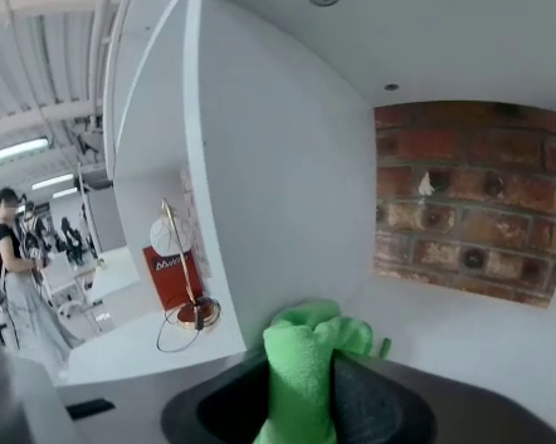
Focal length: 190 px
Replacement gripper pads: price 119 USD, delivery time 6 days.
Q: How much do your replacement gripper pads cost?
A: 119 USD
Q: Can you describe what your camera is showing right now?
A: My dark gripper is holding a green cloth in front of white shelving, with a brick-patterned panel on the right and a lamp, a red item and a person in a workspace on the left.
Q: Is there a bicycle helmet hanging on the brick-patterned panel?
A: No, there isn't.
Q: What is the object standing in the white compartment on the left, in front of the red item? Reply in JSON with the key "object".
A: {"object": "lamp"}
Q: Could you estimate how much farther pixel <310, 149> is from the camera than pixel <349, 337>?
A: approx. 3.1 cm
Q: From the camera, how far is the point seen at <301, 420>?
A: approx. 6.8 cm
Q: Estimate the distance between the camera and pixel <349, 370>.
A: approx. 6.9 cm
